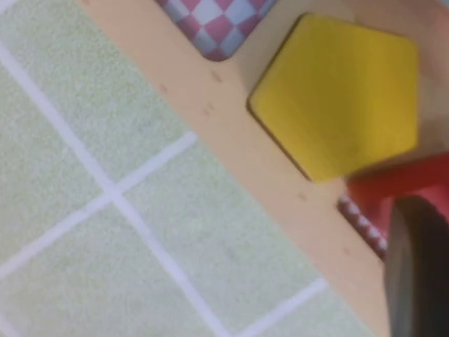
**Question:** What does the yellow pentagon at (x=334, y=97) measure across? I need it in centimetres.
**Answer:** 4

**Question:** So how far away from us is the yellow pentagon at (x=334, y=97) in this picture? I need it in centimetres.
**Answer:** 14

